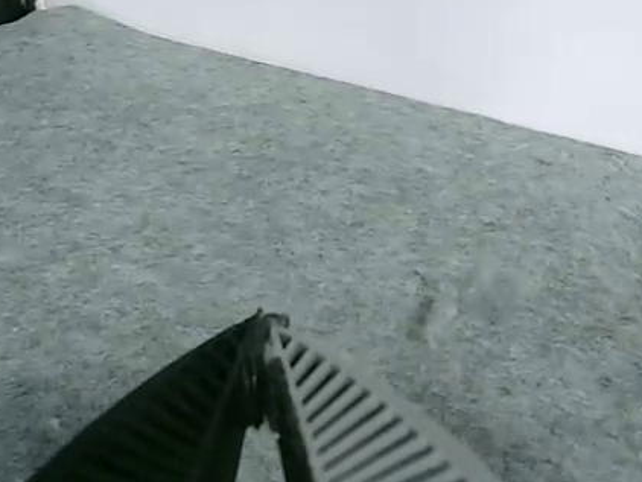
how far away is the spot at pixel (149, 402) from the camera in this shot
No need to be exact.
0.11 m
how far away is the spot at pixel (460, 479) from the camera in this shot
No need to be exact.
0.09 m
how far away is the spot at pixel (268, 475) from the camera in this shot
No need to be exact.
0.23 m
how far away is the spot at pixel (478, 175) from the camera in this shot
No need to be exact.
0.40 m
how far away is the spot at pixel (142, 241) from the camera in this shot
No need to be exact.
0.33 m
